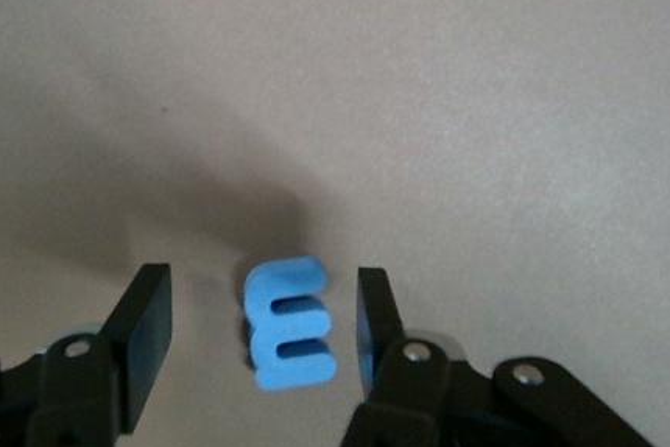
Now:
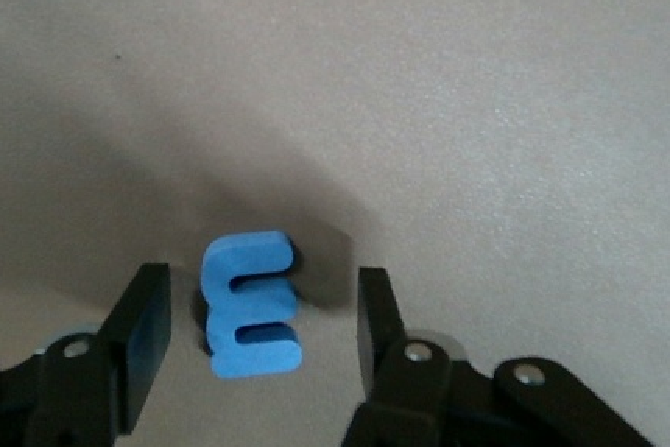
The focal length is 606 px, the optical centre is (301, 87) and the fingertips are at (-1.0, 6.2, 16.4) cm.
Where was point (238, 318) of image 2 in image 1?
[278, 336]
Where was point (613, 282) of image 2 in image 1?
[610, 290]
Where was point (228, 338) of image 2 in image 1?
[270, 354]
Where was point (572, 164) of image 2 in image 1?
[569, 186]
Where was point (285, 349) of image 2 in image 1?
[321, 362]
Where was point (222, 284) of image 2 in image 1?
[264, 305]
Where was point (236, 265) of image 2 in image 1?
[276, 288]
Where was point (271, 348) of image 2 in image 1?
[308, 361]
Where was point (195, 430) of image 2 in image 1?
[242, 438]
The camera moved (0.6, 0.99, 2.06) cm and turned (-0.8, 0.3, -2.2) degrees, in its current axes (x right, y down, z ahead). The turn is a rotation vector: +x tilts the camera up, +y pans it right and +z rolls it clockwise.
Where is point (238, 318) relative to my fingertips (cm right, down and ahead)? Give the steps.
Match in image 1: (278, 336)
Lens distortion: small
Corrected for the turn = (278, 336) rotated by (0.8, -0.3, 2.2) degrees = (266, 325)
Shift in x = 266 − 238 = 28 px
Pixels from centre = 266 − 301 = -35 px
Depth = (focal length × move right − pixels from centre × move ahead) ÷ shift = (606 × 0.6 − (-35) × 2.06) ÷ 28 = (363.6 − (-72.1)) ÷ 28 = 435.7 ÷ 28 = 15.6 cm
Right of the camera = (x − centre x) × depth ÷ focal length = (238 − 301) × 15.6 ÷ 606 = -1.6 cm
Down from the camera = (y − centre y) × depth ÷ focal length = (318 − 87) × 15.6 ÷ 606 = 5.9 cm
Offset = (right, down, depth) − fingertips = (-1.6, 5.9, 15.6) − (-1.0, 6.2, 16.4) = (-0.6, -0.3, -0.8) cm
Between the fingers? yes
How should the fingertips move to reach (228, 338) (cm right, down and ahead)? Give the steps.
Match in image 1: (270, 354)
Lens distortion: small
Corrected for the turn = (270, 354) rotated by (0.8, -0.3, 2.2) degrees = (257, 343)
Shift in x = 257 − 228 = 29 px
Pixels from centre = 257 − 301 = -44 px
Depth = (focal length × move right − pixels from centre × move ahead) ÷ shift = (606 × 0.6 − (-44) × 2.06) ÷ 29 = (363.6 − (-90.64)) ÷ 29 = 454.24 ÷ 29 = 15.7 cm
Right of the camera = (x − centre x) × depth ÷ focal length = (228 − 301) × 15.7 ÷ 606 = -1.9 cm
Down from the camera = (y − centre y) × depth ÷ focal length = (338 − 87) × 15.7 ÷ 606 = 6.5 cm
Offset = (right, down, depth) − fingertips = (-1.9, 6.5, 15.7) − (-1.0, 6.2, 16.4) = (-0.9, 0.3, -0.7) cm
Between the fingers? yes
